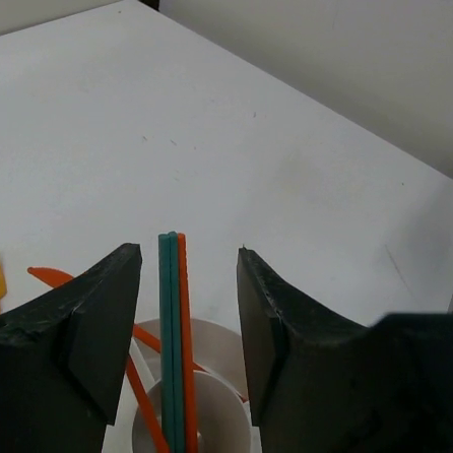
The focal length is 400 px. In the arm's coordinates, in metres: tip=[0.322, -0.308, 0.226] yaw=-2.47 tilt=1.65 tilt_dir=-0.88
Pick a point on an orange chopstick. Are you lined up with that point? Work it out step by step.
Orange chopstick: pixel (185, 306)
Going straight down, the gripper lands at: (168, 318)
Error right in the image ≈ 0.007 m
Error up in the image ≈ 0.006 m
Image right, in the arm's axes = (cos(yaw), sin(yaw)) = (cos(-2.47), sin(-2.47)) = (-0.783, -0.622)
Image up, in the arm's axes = (-sin(yaw), cos(yaw)) = (0.622, -0.783)
Move = error right * image right + error up * image up = 0.007 * (-0.783, -0.622) + 0.006 * (0.622, -0.783) = (-0.002, -0.009) m
New position = tip + move = (0.322, -0.308) + (-0.002, -0.009) = (0.320, -0.317) m
Length of the move = sqrt((-0.002)^2 + (-0.009)^2) = 0.009 m
Lined up (within 0.02 m)? 0.009 < 0.02, so yes
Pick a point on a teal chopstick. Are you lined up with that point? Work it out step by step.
Teal chopstick: pixel (165, 242)
Going straight down, the gripper lands at: (168, 318)
Error right in the image ≈ -0.007 m
Error up in the image ≈ 0.018 m
Image right, in the arm's axes = (cos(yaw), sin(yaw)) = (cos(-2.47), sin(-2.47)) = (-0.783, -0.622)
Image up, in the arm's axes = (-sin(yaw), cos(yaw)) = (0.622, -0.783)
Move = error right * image right + error up * image up = -0.007 * (-0.783, -0.622) + 0.018 * (0.622, -0.783) = (0.017, -0.010) m
New position = tip + move = (0.322, -0.308) + (0.017, -0.010) = (0.339, -0.318) m
Length of the move = sqrt(0.017^2 + (-0.010)^2) = 0.01972 m
Lined up (within 0.02 m)? 0.01972 < 0.02, so yes
